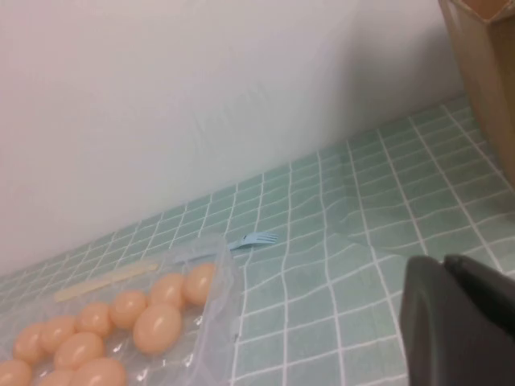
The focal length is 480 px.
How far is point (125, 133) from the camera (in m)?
0.713
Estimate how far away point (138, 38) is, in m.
0.645
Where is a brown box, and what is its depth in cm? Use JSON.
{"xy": [479, 24], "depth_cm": 32.6}
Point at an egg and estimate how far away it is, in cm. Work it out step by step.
Pixel: (158, 326)
Edge pixels: (133, 328), (181, 328)
Apparent size = 181 − 133 = 48 px
Actual size ≈ 4.3 cm
Distance from the camera = focal length × actual size ÷ apparent size = 480 × 4.3 ÷ 48 = 43.0 cm
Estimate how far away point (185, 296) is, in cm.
48.2
